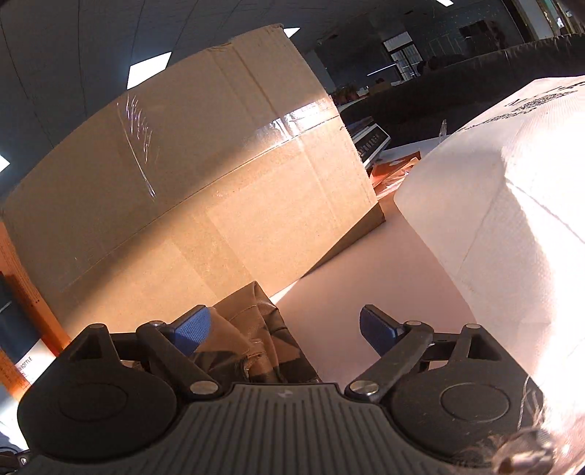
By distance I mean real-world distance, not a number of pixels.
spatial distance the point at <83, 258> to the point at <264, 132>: 223 mm.
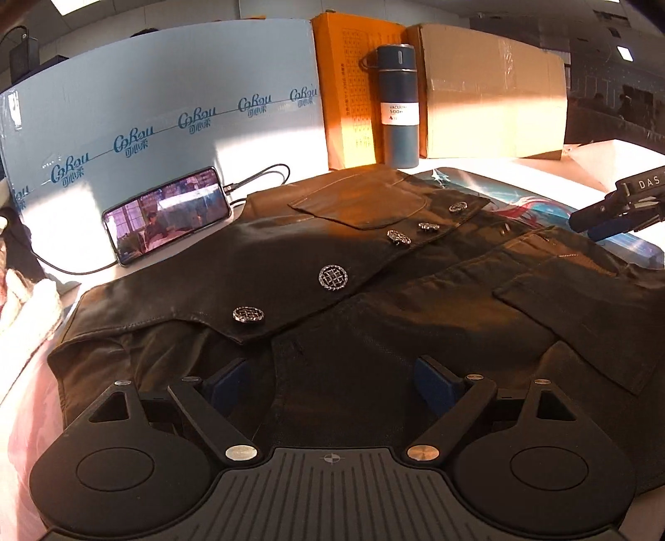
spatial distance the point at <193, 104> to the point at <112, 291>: 248 mm.
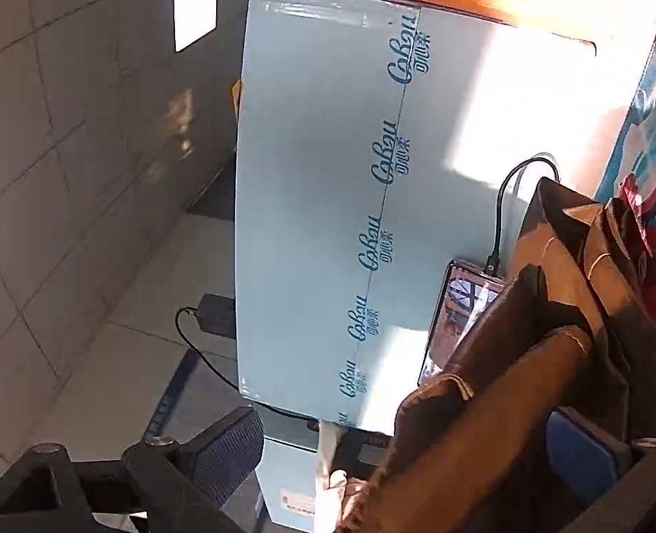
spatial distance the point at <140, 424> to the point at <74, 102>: 1819 mm.
